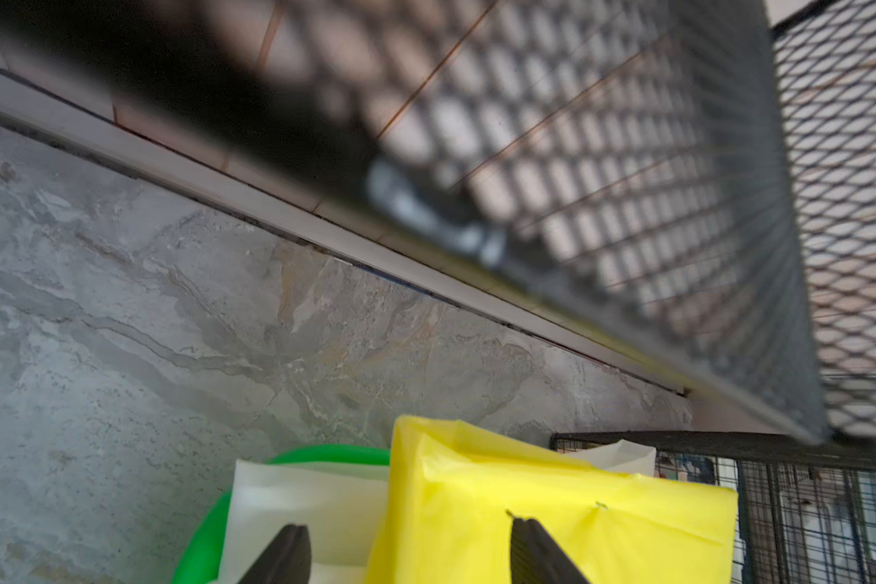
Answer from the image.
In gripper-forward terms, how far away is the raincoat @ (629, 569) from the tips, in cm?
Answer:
~5.9 centimeters
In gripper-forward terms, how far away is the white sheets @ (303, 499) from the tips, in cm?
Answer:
~4.0 centimeters
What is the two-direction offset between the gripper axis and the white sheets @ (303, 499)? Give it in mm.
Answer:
left: 44 millimeters, then down: 39 millimeters
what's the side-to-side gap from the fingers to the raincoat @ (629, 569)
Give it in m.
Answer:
right: 0.118 meters
